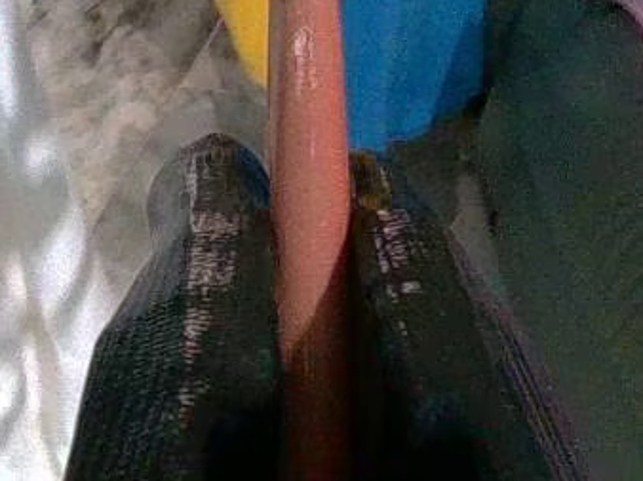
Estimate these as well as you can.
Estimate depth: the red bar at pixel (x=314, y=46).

~7 centimetres

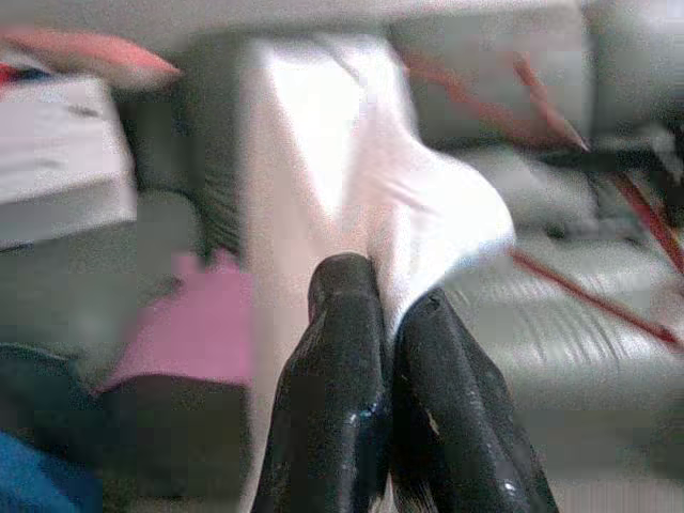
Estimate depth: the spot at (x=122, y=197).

~88 centimetres

